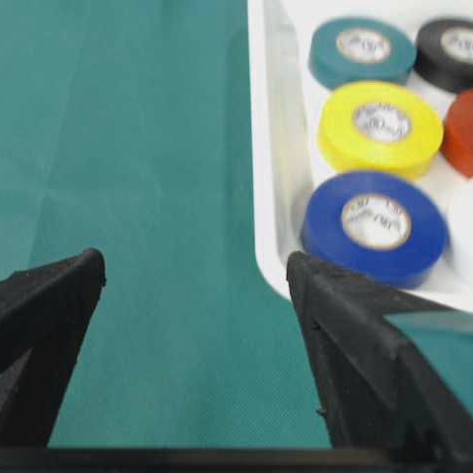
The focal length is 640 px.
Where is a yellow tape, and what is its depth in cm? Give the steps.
Location: (377, 125)
Opposite edges: (320, 122), (441, 135)
Apparent span = sqrt((441 - 320)**2 + (135 - 122)**2) = 122 px
Real span ~ 7.2 cm
Depth = focal length * real span / apparent span = 640 * 7.2 / 122 = 37.8 cm
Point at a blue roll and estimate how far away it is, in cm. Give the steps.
Location: (371, 224)
Opposite edges: (311, 199), (442, 250)
Apparent span = sqrt((442 - 311)**2 + (250 - 199)**2) = 141 px
Real span ~ 7.3 cm
Depth = focal length * real span / apparent span = 640 * 7.3 / 141 = 33.1 cm
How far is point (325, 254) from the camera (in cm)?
32.4
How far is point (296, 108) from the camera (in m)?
0.420
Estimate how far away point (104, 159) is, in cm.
39.1
